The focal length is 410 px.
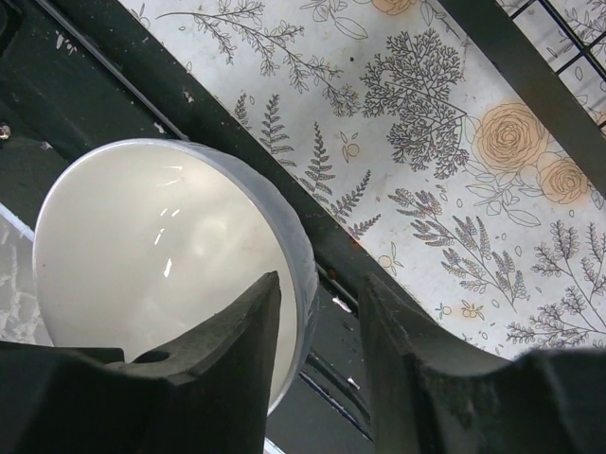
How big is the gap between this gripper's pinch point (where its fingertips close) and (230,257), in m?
0.064

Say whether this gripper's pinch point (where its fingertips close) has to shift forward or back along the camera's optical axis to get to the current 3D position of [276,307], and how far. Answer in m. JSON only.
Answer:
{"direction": "back", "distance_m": 0.024}

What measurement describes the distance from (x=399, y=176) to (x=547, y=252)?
0.102m

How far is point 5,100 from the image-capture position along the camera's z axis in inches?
10.70

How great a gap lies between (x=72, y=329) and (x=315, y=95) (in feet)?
0.569

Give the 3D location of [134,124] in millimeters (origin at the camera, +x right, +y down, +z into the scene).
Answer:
(-106, -65, 263)

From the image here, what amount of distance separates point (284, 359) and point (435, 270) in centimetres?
14.2

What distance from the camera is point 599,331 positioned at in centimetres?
24.9

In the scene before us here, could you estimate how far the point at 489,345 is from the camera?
262 millimetres

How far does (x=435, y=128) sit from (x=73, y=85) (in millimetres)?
225

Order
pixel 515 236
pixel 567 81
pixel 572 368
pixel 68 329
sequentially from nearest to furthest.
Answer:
pixel 572 368 < pixel 68 329 < pixel 567 81 < pixel 515 236

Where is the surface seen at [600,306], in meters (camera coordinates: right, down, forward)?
(0.186, 0.050, 0.245)

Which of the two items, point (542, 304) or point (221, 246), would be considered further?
point (542, 304)

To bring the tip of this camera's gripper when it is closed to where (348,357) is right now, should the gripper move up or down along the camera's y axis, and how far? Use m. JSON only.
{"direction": "down", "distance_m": 0.070}

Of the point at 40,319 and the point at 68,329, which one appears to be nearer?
the point at 68,329

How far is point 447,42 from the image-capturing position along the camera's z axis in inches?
8.81

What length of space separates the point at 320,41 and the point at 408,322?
0.623 ft

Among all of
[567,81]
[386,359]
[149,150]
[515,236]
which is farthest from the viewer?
[515,236]

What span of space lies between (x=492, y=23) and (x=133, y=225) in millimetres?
178

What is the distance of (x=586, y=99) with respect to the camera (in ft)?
0.719

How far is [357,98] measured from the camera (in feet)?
0.783

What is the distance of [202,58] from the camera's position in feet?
0.811

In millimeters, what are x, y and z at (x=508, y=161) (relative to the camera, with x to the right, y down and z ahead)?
(120, -38, 233)

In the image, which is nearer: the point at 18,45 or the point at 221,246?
the point at 221,246

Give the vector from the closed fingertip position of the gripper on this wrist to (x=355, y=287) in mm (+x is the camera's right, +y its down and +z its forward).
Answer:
(29, 20, 121)

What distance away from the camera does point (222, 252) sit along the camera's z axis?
199 millimetres

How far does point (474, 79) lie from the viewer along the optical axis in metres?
0.226
